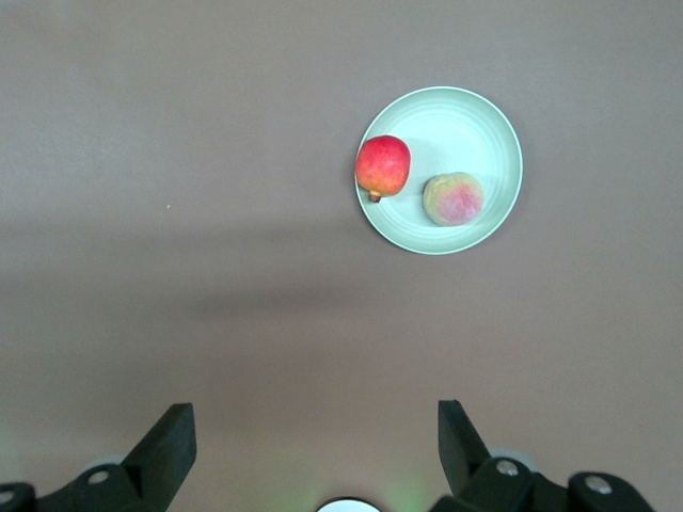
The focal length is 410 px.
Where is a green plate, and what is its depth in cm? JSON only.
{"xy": [454, 130], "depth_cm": 56.9}
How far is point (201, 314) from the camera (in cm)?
66.3
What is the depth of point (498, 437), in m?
0.666
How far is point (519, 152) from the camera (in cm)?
55.3
